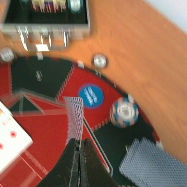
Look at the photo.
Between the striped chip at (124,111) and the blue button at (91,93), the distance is 8.1 centimeters.
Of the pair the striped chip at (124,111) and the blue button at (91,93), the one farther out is the blue button.
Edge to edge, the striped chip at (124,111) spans 5.0 centimeters.
